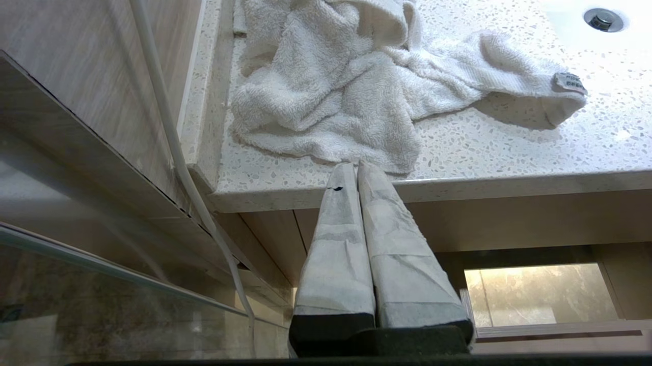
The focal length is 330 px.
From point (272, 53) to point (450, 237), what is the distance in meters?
0.345

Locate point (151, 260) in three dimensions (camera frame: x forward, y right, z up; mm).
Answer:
(239, -127, -51)

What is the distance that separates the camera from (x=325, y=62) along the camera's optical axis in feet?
0.804

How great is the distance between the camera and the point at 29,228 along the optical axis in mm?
143

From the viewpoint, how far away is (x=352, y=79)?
0.257 m

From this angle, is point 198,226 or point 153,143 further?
point 198,226

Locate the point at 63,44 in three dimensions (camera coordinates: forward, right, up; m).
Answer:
(0.137, -0.109, 0.061)

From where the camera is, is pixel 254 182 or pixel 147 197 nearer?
pixel 147 197

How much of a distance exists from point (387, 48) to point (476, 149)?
0.107 meters

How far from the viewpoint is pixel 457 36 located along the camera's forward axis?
33.0 cm

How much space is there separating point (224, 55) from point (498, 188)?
26.1 centimetres

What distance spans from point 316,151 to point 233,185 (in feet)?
0.223

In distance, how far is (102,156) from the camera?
0.546 feet

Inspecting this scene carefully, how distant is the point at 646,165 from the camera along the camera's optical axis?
0.258 metres

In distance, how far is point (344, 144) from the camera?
25.5 centimetres

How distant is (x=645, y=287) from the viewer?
0.643 meters

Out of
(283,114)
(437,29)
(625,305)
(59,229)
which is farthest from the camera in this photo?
(625,305)

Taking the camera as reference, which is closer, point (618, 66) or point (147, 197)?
point (147, 197)

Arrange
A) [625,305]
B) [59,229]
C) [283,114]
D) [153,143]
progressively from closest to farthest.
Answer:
[59,229]
[153,143]
[283,114]
[625,305]

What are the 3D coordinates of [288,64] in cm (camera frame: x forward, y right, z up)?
(25.0, -2.8, 9.7)

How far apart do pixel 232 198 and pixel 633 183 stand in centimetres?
33.5

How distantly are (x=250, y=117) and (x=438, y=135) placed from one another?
0.152 meters

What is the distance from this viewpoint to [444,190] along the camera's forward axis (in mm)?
266
